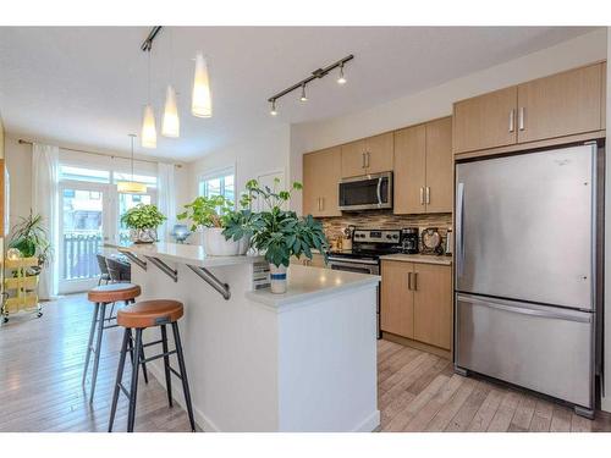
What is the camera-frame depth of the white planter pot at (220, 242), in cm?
147.1
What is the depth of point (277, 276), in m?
1.426
